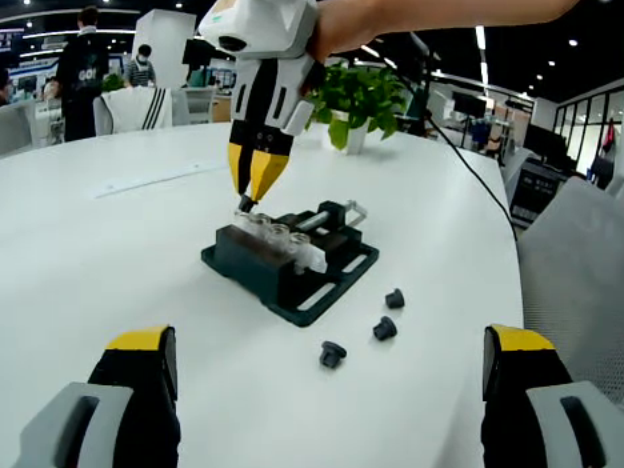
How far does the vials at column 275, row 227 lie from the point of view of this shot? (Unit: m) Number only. 0.246
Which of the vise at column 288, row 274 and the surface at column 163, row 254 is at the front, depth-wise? vise at column 288, row 274
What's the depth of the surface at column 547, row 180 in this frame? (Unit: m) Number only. 2.057
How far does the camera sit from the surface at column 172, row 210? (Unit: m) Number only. 0.366
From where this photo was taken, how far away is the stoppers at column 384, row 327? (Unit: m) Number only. 0.208
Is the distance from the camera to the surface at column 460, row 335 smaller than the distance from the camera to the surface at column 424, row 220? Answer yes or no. Yes
